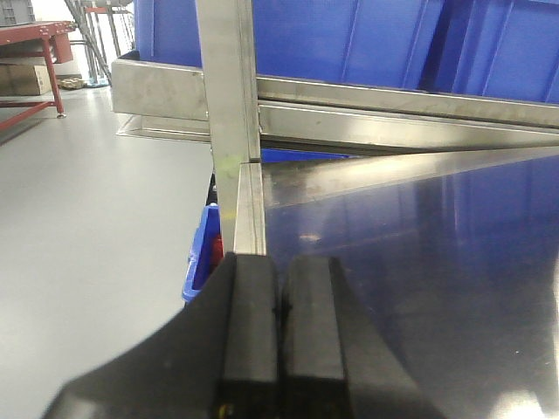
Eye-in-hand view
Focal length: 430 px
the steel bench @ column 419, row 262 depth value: 0.36 m
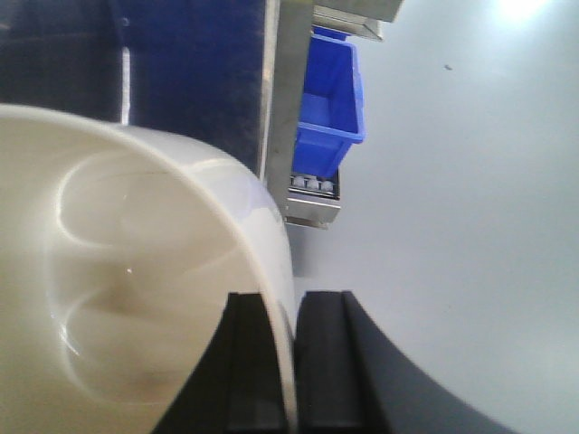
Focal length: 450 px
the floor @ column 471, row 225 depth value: 1.42 m
